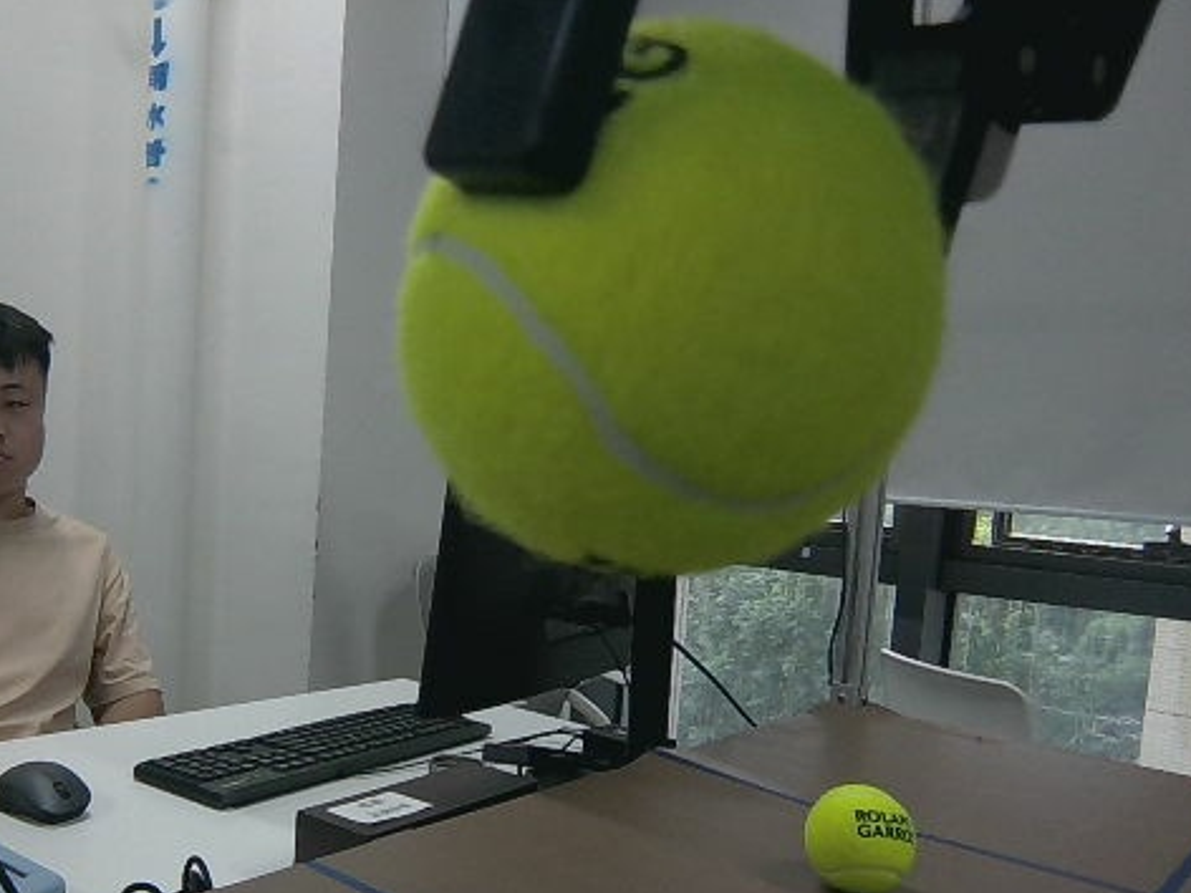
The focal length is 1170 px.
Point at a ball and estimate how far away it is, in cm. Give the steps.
Location: (672, 359)
Edges: (455, 485), (903, 141)
Span in pixels = √((903 - 455)² + (485 - 141)²) = 565 px
Real span ≈ 6.6 cm
Depth = focal length × real span / span in pixels = 1170 × 6.6 / 565 = 13.7 cm
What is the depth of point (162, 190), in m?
2.432
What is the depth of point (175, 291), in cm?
247.7
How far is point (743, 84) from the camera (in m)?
0.129
